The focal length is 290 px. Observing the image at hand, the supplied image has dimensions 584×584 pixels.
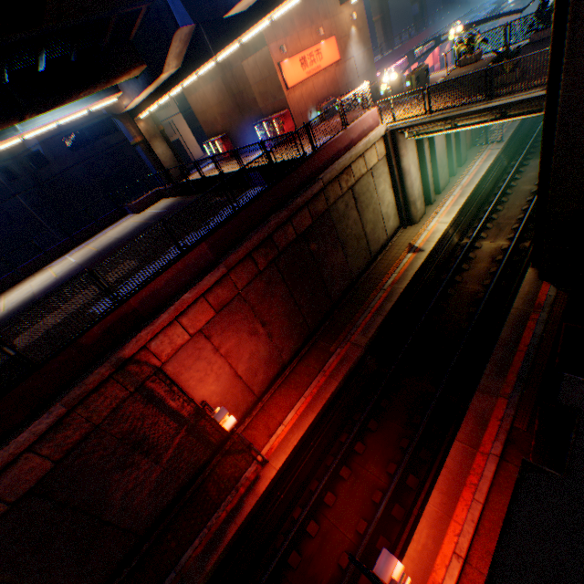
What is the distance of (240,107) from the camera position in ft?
79.0

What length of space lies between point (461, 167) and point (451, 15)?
1560 inches

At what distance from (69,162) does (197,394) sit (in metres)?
35.1

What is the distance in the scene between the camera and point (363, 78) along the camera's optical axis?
26.1 m

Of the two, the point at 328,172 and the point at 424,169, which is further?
the point at 424,169

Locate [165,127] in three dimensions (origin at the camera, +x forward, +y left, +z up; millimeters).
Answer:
(38625, 16717, 21787)

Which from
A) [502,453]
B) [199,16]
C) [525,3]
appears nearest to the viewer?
[502,453]

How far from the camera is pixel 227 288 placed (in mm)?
10781

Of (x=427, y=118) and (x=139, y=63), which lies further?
(x=139, y=63)

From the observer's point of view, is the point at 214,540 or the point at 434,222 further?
the point at 434,222

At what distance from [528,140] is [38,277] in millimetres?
39178

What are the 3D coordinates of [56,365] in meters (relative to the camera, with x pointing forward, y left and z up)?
(7.80, 6.30, -1.96)

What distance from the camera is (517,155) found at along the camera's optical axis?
22.5 m

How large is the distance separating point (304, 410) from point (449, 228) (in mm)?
13849

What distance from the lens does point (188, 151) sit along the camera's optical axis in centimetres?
4094

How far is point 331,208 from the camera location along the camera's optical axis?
45.9 ft

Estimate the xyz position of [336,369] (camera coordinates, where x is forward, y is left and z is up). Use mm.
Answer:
(12758, -1934, -3369)

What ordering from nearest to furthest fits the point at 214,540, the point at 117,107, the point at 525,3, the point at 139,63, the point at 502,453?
the point at 502,453 → the point at 214,540 → the point at 139,63 → the point at 117,107 → the point at 525,3

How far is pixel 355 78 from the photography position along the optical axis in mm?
25359

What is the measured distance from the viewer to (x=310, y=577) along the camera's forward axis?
8.91 metres

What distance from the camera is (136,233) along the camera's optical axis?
65.4ft

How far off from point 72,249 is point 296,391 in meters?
24.2

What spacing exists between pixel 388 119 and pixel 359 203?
5.35 metres
